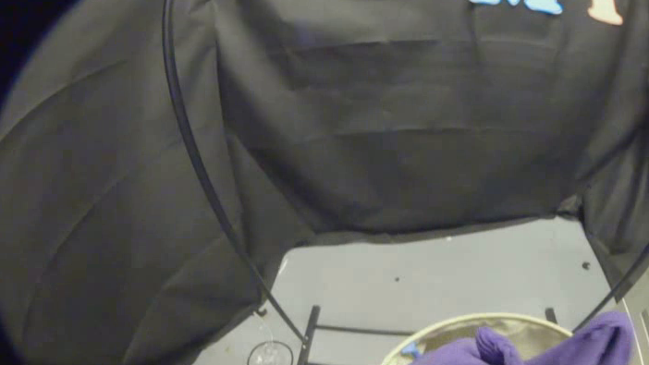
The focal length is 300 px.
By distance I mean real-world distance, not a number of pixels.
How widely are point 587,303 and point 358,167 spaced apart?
1023 mm

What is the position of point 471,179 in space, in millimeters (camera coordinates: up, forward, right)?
(21, 960, 517)

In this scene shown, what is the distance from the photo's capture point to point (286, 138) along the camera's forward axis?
104.9 cm

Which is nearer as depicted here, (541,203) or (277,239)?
(541,203)

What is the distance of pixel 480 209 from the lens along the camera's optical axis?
3.379 ft

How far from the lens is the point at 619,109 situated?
60.2 cm

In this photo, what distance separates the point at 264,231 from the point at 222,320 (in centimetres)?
48.1

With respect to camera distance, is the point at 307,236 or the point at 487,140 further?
the point at 307,236

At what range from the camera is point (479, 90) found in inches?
30.41

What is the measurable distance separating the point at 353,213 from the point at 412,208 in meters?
0.24

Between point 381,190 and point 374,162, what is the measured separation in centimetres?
14.0

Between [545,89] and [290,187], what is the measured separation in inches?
39.48

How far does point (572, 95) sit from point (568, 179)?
0.40 metres

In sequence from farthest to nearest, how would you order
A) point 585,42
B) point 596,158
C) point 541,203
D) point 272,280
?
point 272,280, point 541,203, point 596,158, point 585,42

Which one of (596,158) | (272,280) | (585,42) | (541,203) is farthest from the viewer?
(272,280)

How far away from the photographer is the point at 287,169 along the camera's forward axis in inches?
44.36

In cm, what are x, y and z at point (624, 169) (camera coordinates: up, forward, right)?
(11.1, 68.1, 109.3)

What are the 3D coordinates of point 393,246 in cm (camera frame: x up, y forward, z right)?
(-29.2, 114.1, 27.3)

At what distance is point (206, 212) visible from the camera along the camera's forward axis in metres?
1.02

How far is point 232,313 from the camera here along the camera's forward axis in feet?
3.72

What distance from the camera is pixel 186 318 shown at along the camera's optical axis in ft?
3.20

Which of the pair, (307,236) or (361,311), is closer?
(361,311)

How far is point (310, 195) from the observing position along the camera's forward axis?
1181 mm
